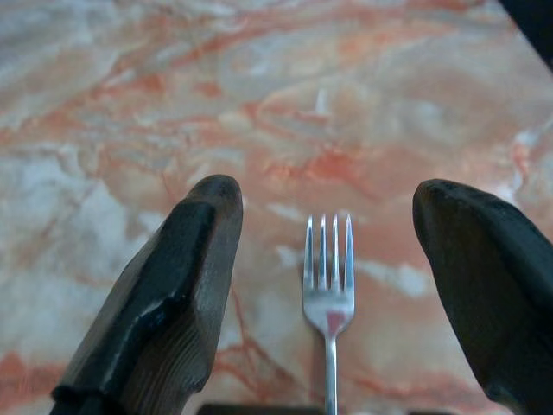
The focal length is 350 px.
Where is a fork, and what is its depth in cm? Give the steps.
Position in the image: (328, 297)
Endpoints: (305, 315), (352, 315)
Span in pixels = 352 - 305 = 47 px
True span ~ 1.9 cm
Distance from the camera = focal length * true span / span in pixels = 350 * 1.9 / 47 = 14.1 cm
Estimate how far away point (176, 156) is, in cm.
22.2
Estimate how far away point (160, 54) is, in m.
0.329
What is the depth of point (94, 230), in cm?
18.4
